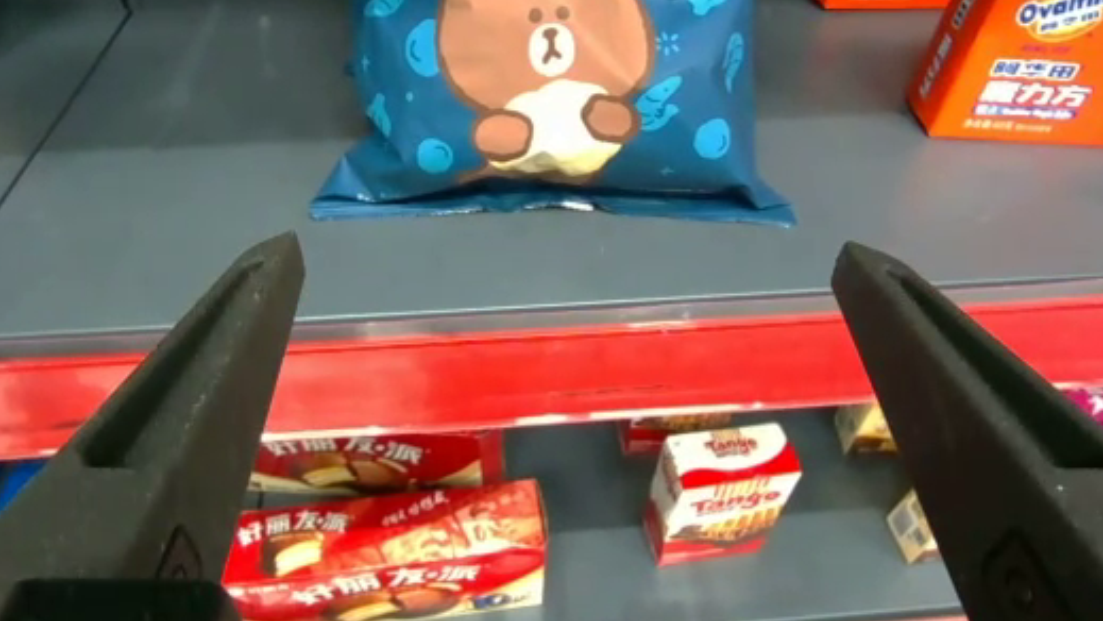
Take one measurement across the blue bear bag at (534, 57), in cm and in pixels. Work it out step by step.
Physical size ≈ 15.8 cm
Opposite edges: (353, 56), (750, 60)
Size in the image = √((750 − 353)² + (60 − 56)²) = 397 px
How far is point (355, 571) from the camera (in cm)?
48.9
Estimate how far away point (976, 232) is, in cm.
29.3
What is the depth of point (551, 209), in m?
0.303
